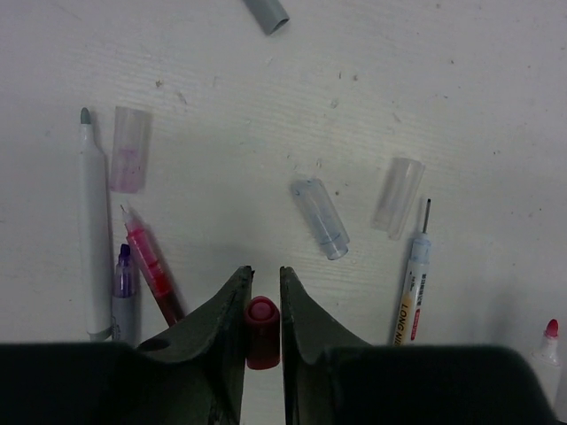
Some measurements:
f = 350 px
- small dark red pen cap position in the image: (263, 332)
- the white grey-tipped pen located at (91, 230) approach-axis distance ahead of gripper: 0.021 m
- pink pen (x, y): (151, 266)
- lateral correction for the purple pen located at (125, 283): Left
